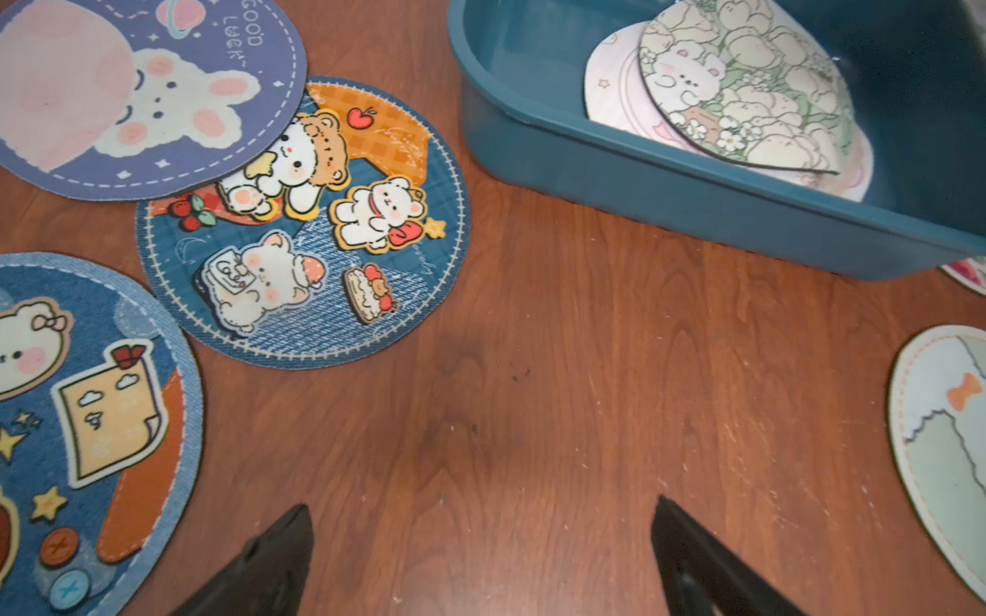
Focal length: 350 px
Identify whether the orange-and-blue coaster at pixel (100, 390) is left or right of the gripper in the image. left
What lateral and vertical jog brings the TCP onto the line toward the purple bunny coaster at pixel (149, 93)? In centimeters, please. 20 centimetres to the left, 11 centimetres up
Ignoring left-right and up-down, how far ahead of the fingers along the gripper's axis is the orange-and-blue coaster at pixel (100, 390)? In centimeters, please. about 7 centimetres
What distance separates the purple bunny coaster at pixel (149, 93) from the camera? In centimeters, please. about 21 centimetres
